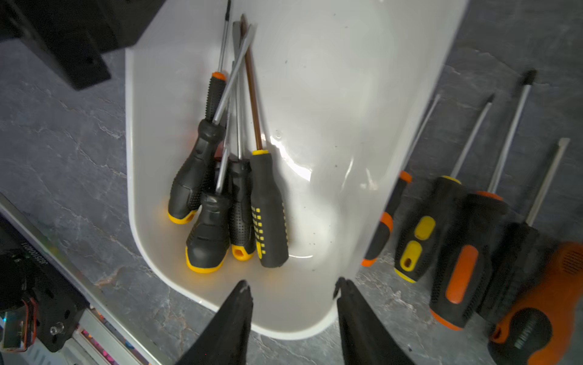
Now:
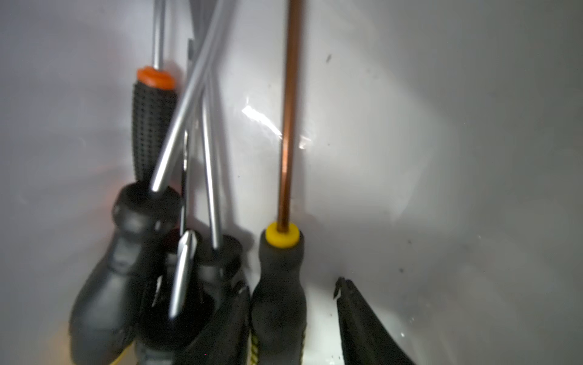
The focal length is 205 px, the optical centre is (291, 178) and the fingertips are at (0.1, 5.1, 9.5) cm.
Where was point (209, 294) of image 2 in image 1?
[236, 185]
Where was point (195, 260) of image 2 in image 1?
[229, 162]
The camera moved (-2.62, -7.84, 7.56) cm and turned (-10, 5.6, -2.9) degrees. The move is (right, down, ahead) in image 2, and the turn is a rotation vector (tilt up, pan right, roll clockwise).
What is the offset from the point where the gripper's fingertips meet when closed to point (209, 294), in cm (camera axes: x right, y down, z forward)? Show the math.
In image 1: (236, 185)
Lens distortion: small
Without the rotation = (236, 185) rotated by (10, -5.6, 2.9) degrees = (214, 145)
Shift in y = 145 - 294 = -149 px
Pixels from centre = 145 - 178 = -33 px
Depth = (focal length · move down - pixels from centre · move ahead) / shift = (205 · (-7.84) - (-33) · 7.56) / (-149) = (-1607.2 - (-249.48)) / (-149) = -1357.72 / (-149) = 9.1 cm
Right of the camera ≈ -3.7 cm
Down from the camera ≈ 4.8 cm
Offset = (right, down, depth) - fingertips = (-3.7, 4.8, 9.1) - (0.1, 5.1, 9.5) = (-3.8, -0.3, -0.4) cm
Would closing now pinch that exact spot? maybe
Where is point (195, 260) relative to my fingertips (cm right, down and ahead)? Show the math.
In image 1: (229, 162)
Lens distortion: small
Without the rotation = (229, 162) rotated by (10, -5.6, 2.9) degrees = (206, 120)
Shift in y = 120 - 260 = -140 px
Pixels from centre = 120 - 178 = -58 px
Depth = (focal length · move down - pixels from centre · move ahead) / shift = (205 · (-7.84) - (-58) · 7.56) / (-140) = (-1607.2 - (-438.48)) / (-140) = -1168.72 / (-140) = 8.3 cm
Right of the camera ≈ -4.0 cm
Down from the camera ≈ 3.1 cm
Offset = (right, down, depth) - fingertips = (-4.0, 3.1, 8.3) - (0.1, 5.1, 9.5) = (-4.1, -2.0, -1.2) cm
Would closing now pinch that exact spot? no
